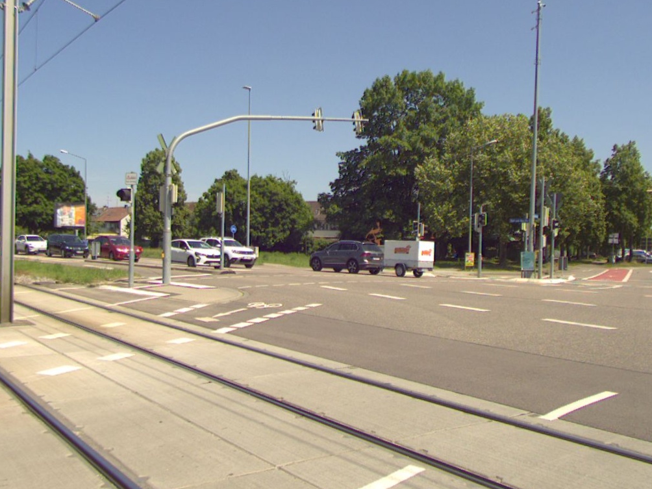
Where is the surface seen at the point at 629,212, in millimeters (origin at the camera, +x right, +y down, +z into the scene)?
(35129, -3565, 78886)

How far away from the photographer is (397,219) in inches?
2715

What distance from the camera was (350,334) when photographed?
417 inches

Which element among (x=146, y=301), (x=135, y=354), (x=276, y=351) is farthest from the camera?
(x=146, y=301)

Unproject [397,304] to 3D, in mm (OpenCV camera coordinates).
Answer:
(1623, 1325, 15125)

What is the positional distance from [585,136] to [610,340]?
242ft

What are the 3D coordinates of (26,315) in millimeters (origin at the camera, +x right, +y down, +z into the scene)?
(-5721, 1313, 11809)

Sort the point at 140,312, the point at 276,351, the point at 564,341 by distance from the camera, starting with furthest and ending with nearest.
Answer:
1. the point at 140,312
2. the point at 564,341
3. the point at 276,351

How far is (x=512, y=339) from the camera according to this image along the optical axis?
10117 mm

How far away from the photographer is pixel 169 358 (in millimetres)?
8124

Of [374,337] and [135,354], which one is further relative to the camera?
[374,337]

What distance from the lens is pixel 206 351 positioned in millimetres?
8698

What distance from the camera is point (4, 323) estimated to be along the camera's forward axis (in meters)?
10.6

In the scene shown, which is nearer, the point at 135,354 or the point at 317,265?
the point at 135,354

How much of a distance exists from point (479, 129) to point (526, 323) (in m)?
41.9

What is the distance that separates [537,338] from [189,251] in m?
23.6

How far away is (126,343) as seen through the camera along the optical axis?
9254 mm

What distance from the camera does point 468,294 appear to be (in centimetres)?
1836

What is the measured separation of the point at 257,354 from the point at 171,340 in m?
1.94

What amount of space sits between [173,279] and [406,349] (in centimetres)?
1544

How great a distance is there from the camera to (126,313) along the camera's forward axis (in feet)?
41.5

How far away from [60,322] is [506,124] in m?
43.3

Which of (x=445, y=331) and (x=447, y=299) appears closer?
(x=445, y=331)
